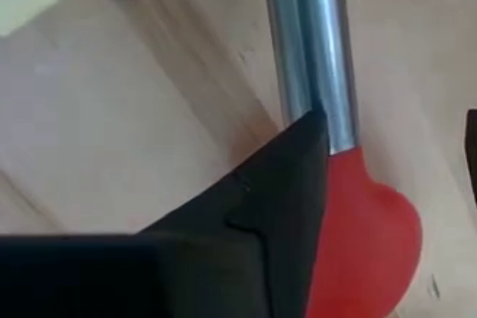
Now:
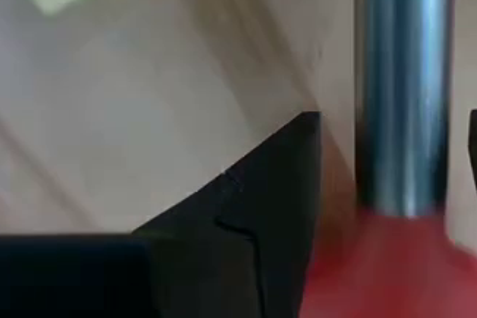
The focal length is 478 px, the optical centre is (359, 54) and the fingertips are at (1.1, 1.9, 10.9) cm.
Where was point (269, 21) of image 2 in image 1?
[204, 25]
